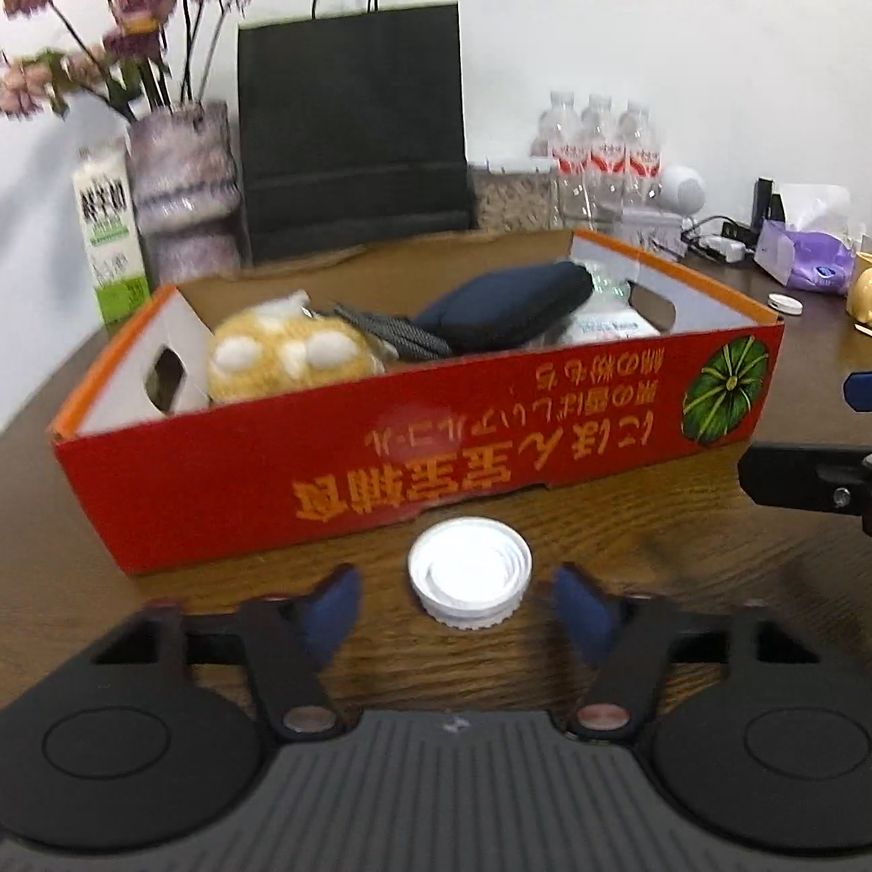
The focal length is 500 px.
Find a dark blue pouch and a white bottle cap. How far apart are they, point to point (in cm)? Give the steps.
Dark blue pouch: at (502, 306), depth ≈ 23.1 cm
White bottle cap: at (469, 580), depth ≈ 16.4 cm
Gap across the image ≈ 11.3 cm
Depth gap = 23.1 − 16.4 = 6.7 cm
Distance = √(gap across the image² + depth gap²) = √(11.3² + 6.7²) = 13.1 cm
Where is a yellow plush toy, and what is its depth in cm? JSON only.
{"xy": [288, 355], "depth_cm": 25.0}
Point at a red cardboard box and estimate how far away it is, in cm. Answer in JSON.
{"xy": [394, 469], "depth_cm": 18.4}
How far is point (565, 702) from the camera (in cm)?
13.8
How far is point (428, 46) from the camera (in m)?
0.42
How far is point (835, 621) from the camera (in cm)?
14.6
